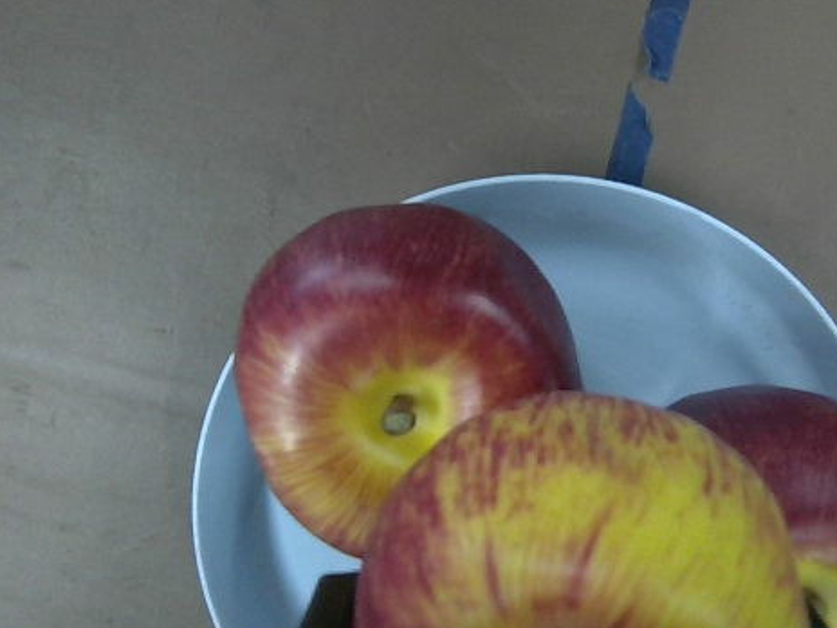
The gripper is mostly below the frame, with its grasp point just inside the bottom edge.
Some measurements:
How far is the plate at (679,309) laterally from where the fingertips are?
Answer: Just about 3.8 cm to the right.
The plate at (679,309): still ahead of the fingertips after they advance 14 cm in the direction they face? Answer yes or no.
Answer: no
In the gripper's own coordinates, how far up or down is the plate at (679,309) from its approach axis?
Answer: Go 5.1 cm up.
